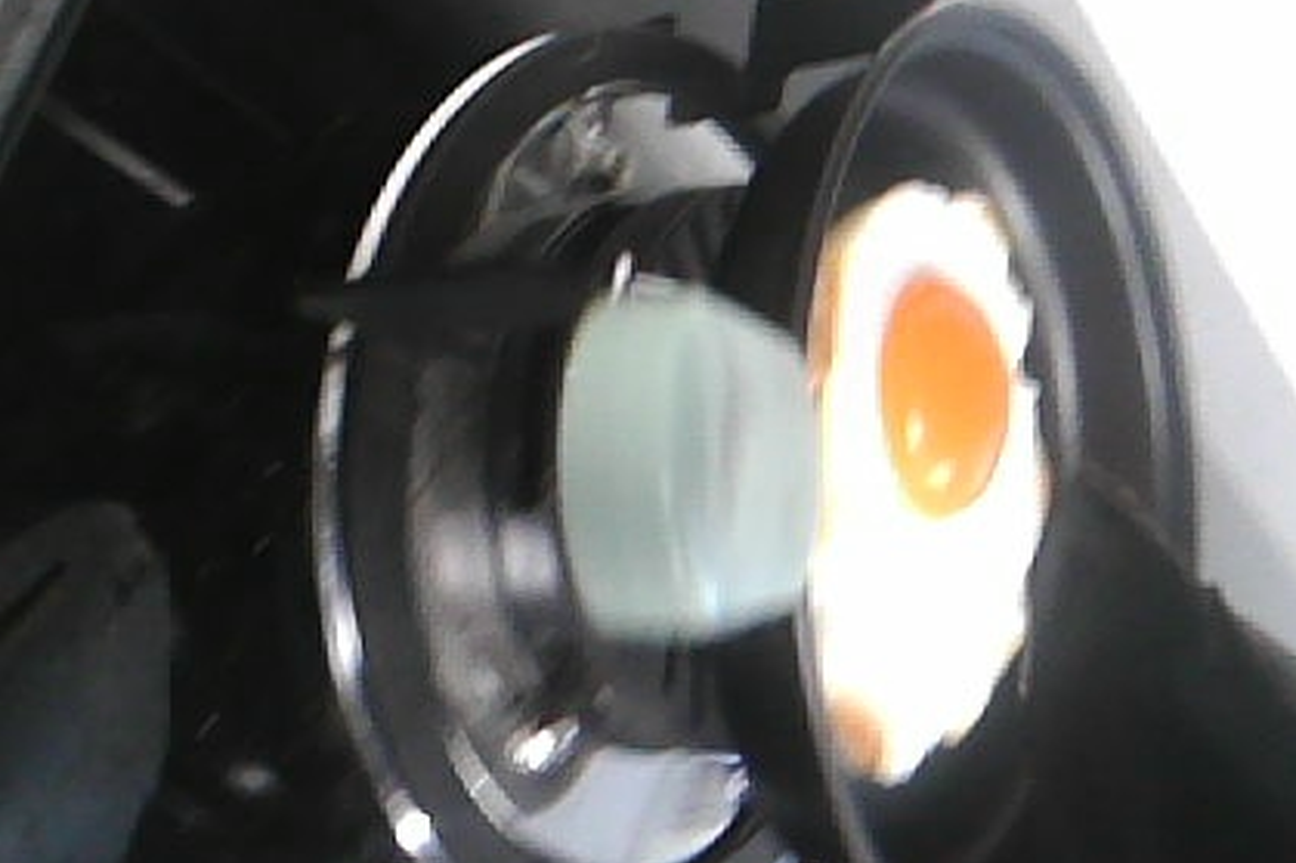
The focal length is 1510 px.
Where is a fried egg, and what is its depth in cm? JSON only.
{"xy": [932, 459], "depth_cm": 26.6}
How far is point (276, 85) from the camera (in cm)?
25.0
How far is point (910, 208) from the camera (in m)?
0.277
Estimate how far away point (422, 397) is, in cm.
25.1
